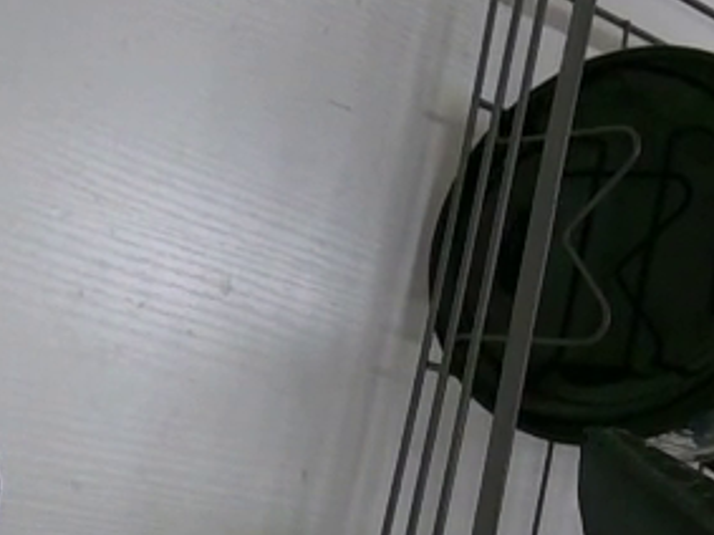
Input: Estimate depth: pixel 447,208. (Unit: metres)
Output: 0.414 m.
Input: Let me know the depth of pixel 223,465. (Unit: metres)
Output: 0.366 m.
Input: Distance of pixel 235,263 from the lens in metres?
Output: 0.375 m.
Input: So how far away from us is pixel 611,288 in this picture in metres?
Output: 0.357 m.
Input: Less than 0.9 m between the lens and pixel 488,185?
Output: Yes.
